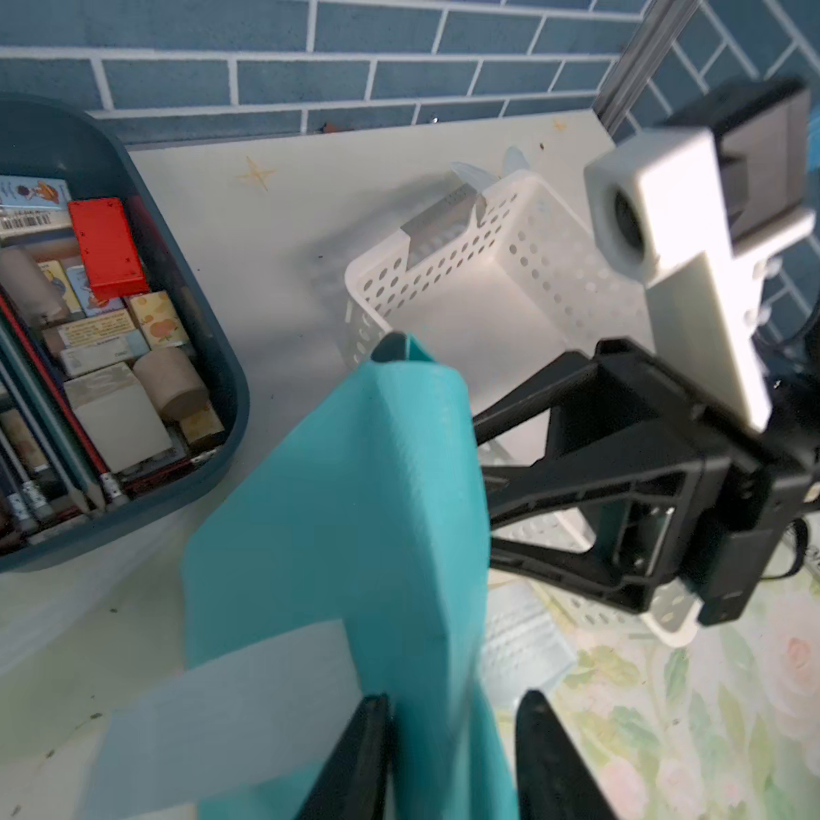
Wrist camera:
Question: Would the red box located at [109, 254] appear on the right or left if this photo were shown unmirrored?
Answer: left

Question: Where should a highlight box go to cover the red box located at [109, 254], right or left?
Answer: left

